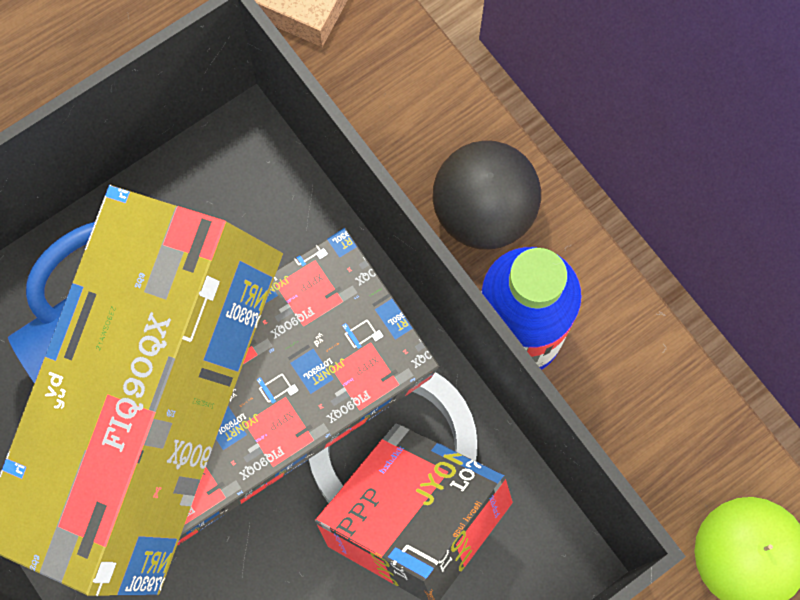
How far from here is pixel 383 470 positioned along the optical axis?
74.5 centimetres

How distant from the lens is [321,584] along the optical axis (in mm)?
779

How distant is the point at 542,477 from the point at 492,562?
0.059 metres

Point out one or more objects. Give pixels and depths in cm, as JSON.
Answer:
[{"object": "bottle", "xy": [534, 299], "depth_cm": 70.3}]

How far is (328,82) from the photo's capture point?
87.0 cm

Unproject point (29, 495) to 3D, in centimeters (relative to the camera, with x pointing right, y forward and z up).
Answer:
(-17.9, 64.0, -9.4)

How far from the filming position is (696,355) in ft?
2.694

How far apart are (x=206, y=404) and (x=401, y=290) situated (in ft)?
0.644

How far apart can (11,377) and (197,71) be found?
219 mm

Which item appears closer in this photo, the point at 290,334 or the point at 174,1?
the point at 290,334

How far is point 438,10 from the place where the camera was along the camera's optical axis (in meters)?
1.904

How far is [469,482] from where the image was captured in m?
0.727

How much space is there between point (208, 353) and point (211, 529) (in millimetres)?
172

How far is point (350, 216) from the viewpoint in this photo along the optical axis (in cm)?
84.1

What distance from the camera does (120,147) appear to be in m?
0.820

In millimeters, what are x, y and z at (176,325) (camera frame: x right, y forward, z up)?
(-106, 631, -12)

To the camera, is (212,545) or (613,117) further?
(613,117)
